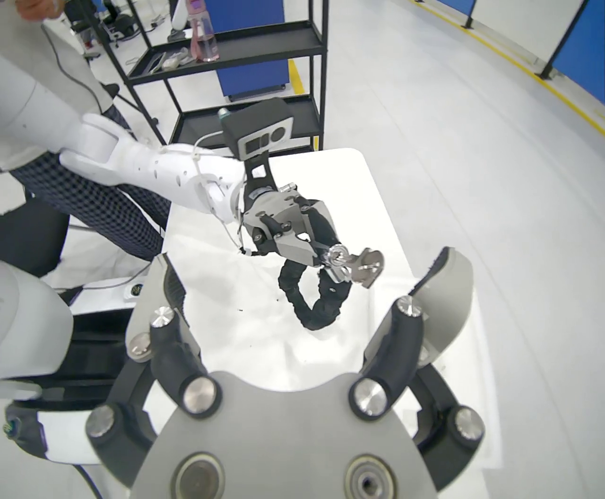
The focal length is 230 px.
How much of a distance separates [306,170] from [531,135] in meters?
2.011

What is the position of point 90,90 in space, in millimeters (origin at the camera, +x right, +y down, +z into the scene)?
(-531, -398, 556)

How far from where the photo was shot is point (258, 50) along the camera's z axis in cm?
82.4

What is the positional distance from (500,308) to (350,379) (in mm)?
1374

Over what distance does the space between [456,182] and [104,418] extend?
174.6cm

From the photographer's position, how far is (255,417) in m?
0.056

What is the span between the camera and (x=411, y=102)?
1788 mm

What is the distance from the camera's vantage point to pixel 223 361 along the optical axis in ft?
1.467

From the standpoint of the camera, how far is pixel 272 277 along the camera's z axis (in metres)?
0.527

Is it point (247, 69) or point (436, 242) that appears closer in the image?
point (436, 242)

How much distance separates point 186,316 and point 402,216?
1203 millimetres

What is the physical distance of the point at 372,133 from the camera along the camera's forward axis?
5.381 ft

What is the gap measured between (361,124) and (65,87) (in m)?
1.690

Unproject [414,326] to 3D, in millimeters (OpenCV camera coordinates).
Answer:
(42, 29, 77)

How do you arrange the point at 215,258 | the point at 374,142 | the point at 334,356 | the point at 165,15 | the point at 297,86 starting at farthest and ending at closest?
the point at 165,15 → the point at 297,86 → the point at 374,142 → the point at 215,258 → the point at 334,356

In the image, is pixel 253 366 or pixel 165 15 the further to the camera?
pixel 165 15

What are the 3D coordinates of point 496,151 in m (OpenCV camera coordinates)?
(1.402, -0.623, 1.471)

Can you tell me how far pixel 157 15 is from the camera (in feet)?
10.367

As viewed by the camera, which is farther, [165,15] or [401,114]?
[165,15]

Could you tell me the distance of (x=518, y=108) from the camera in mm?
1673

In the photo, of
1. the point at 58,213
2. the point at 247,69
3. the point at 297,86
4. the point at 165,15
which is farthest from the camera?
the point at 165,15

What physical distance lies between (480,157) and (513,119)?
60.8 cm

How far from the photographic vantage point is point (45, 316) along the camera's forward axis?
1.275 ft
